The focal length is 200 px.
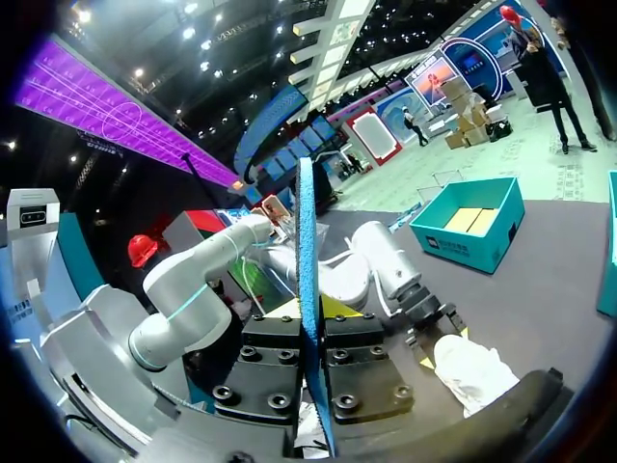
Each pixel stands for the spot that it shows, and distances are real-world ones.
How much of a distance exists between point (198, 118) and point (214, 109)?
2.173ft

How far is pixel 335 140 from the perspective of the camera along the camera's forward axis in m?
7.908

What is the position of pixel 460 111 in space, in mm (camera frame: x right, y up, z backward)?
(3018, 2267, -2917)

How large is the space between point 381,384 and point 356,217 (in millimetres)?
5048

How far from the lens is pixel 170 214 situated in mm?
6179

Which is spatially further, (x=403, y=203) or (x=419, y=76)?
(x=419, y=76)

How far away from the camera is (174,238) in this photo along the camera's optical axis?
15.129 ft

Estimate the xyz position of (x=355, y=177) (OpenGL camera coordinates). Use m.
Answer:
(1.707, 1.785, -8.024)

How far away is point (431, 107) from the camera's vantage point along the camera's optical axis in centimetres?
607.9

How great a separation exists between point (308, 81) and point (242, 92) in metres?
2.720

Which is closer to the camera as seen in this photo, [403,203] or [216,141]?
[403,203]

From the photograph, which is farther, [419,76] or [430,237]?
[419,76]

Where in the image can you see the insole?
(308,251)

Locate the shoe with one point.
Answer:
(471,370)

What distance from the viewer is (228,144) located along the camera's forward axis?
776.0 centimetres

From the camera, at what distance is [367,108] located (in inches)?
288.95

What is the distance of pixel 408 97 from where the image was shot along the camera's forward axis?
667.5cm

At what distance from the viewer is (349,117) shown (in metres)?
7.741

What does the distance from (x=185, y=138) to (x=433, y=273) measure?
7.991m
